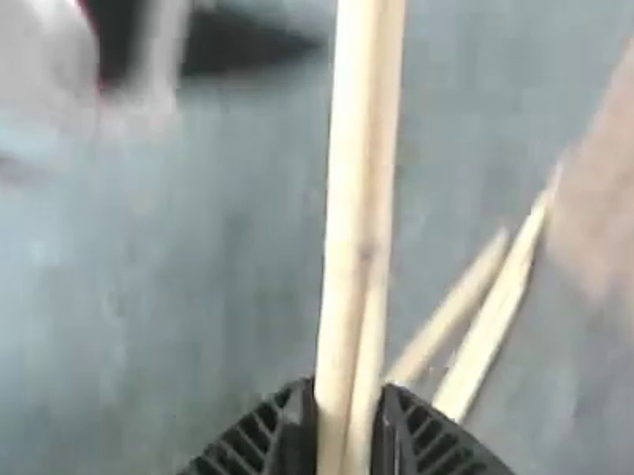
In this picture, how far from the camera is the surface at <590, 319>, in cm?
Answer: 27.1
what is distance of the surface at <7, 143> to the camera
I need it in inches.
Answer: 12.8
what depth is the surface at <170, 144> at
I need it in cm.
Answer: 32.3
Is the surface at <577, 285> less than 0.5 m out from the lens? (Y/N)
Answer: Y
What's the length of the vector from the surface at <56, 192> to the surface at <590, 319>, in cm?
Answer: 22.4
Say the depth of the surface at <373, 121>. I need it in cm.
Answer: 11.1
